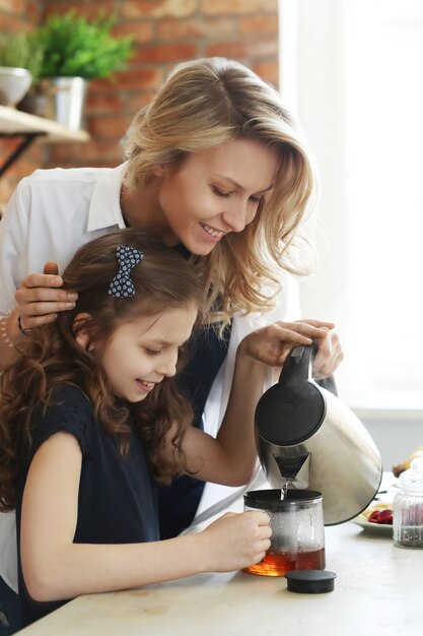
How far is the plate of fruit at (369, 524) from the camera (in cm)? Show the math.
Edge pixels: (352, 521), (391, 521)
True size ≈ 5.5 cm
Size in the image = 391 - 352 = 39 px
Focal length ≈ 1340 px
Depth = focal length × true size / size in the image = 1340 × 5.5 / 39 = 189.0 cm
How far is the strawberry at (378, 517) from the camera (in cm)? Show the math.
Edge pixels: (367, 517), (392, 517)
True size ≈ 3.6 cm
Size in the image = 392 - 367 = 25 px
Depth = focal length × true size / size in the image = 1340 × 3.6 / 25 = 193.0 cm
